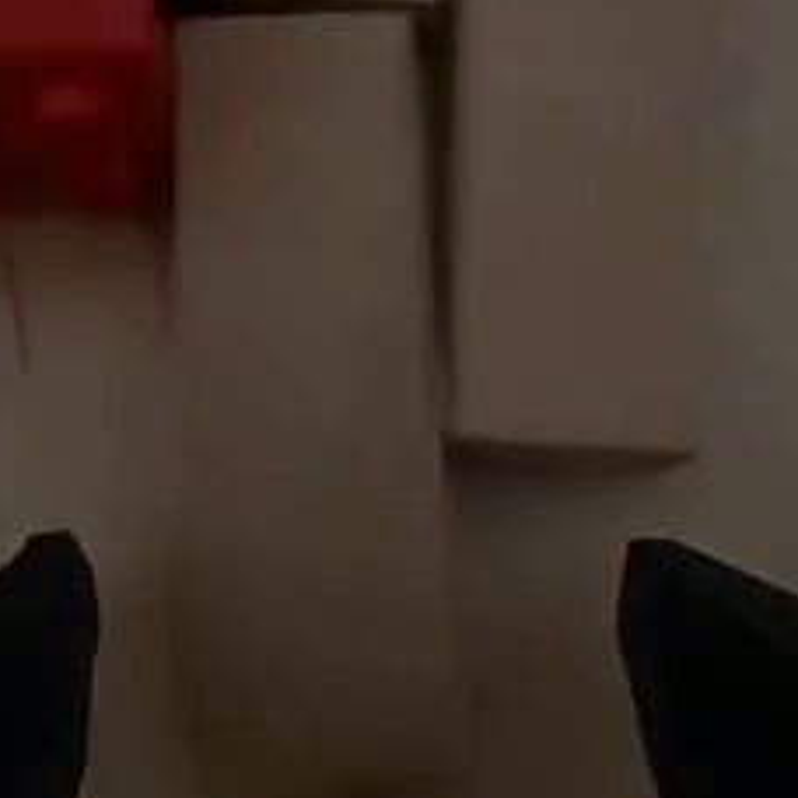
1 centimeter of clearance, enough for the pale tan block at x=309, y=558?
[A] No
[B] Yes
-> A
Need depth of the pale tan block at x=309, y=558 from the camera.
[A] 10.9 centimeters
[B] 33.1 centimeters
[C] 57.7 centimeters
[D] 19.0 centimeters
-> A
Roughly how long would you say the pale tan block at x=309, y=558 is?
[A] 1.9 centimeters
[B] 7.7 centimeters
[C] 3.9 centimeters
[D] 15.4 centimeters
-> B
